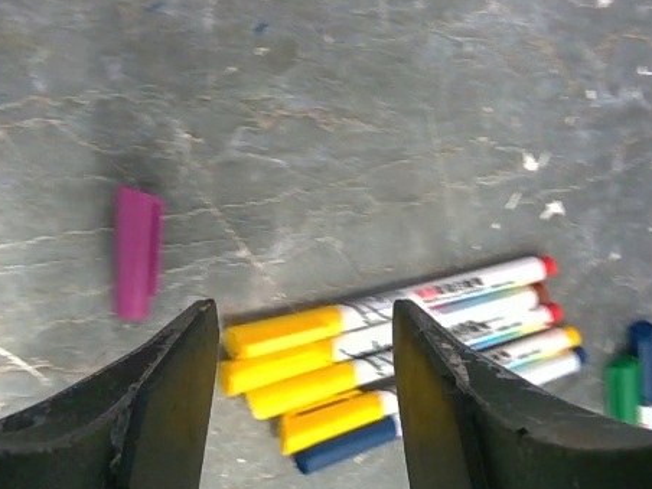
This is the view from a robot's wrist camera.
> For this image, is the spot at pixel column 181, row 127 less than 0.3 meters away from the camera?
Yes.
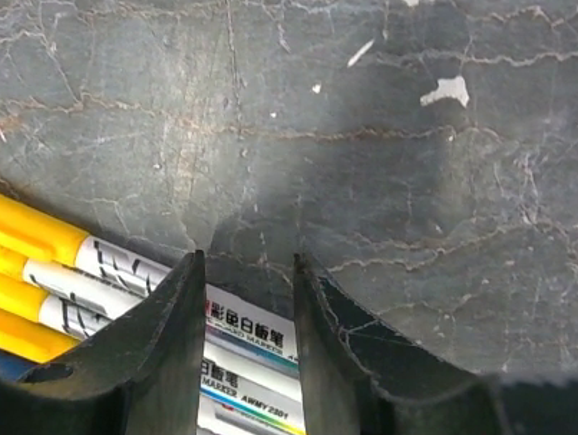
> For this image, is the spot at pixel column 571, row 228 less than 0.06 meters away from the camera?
No.
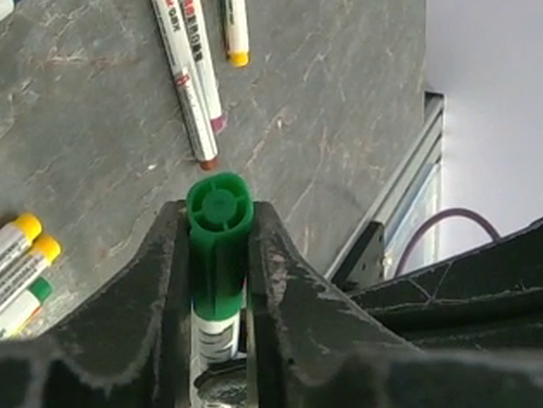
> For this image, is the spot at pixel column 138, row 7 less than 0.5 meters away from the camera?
Yes.
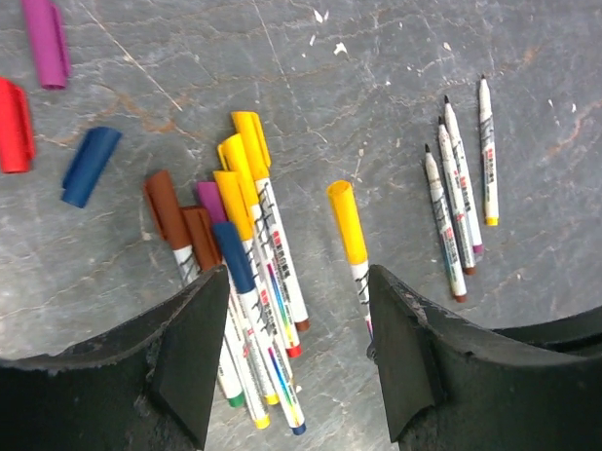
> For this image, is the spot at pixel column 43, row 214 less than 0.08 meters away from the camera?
No.
